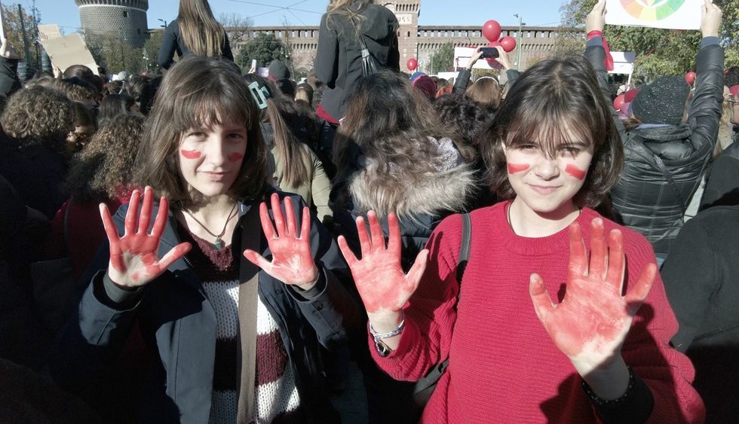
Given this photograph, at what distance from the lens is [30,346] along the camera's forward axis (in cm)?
207

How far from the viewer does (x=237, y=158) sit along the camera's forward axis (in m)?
1.74

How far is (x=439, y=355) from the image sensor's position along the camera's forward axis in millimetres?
1612

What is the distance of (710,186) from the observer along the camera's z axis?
289cm

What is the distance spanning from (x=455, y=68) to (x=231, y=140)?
15278mm

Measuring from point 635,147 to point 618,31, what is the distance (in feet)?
73.0

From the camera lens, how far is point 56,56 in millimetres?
8469

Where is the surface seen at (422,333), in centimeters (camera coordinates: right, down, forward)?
(17, 39, 157)

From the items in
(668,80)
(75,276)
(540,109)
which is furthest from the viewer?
(668,80)

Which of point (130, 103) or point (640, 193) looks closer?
point (640, 193)

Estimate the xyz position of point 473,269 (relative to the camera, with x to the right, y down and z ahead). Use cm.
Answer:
(33, 19, 156)

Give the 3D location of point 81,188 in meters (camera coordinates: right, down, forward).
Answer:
(-1.47, -0.12, 2.50)

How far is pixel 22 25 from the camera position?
24828 millimetres

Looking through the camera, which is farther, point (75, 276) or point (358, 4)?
point (358, 4)

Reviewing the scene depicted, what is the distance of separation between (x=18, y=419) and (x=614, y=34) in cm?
2550

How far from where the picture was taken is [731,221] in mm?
1691

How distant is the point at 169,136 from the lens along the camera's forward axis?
5.51 ft

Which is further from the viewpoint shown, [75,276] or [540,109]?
[75,276]

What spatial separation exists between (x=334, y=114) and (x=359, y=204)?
187cm

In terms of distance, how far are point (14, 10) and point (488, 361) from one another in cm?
4658

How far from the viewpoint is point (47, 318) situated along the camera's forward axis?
95.8 inches

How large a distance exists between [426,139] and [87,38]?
65.2 meters

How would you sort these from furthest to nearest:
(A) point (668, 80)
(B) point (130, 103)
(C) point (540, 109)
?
(B) point (130, 103), (A) point (668, 80), (C) point (540, 109)
